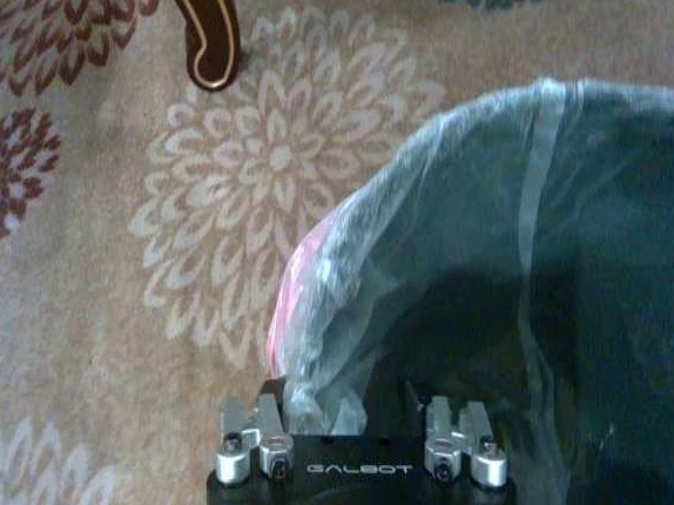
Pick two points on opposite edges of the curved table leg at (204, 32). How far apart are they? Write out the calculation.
Actual span ≈ 7.1 cm
Endpoints: (185, 37), (237, 24)
Span in pixels = √((237 - 185)² + (37 - 24)²) = 54 px
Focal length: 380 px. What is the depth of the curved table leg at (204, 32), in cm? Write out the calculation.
Distance = focal length · actual span / span in pixels = 380 · 7.1 / 54 = 50.0 cm
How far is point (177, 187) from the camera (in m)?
0.538
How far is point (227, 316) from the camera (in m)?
0.454
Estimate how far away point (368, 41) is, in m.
0.548
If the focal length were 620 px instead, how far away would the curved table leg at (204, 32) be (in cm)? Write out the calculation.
Distance = focal length · actual span / span in pixels = 620 · 7.1 / 54 = 81.5 cm
